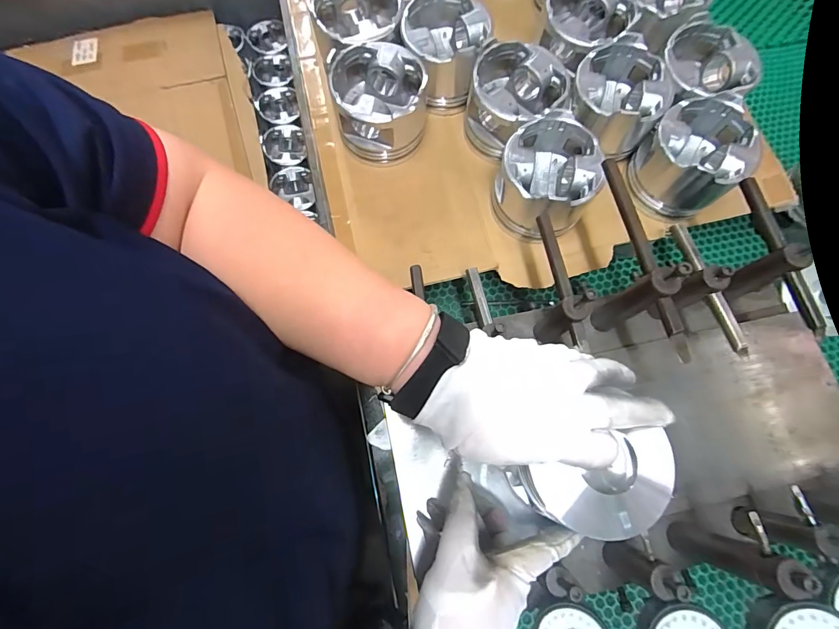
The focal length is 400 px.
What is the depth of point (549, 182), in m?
0.373
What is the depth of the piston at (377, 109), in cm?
44.6
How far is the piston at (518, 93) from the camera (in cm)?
44.6
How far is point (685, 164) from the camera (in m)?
0.395
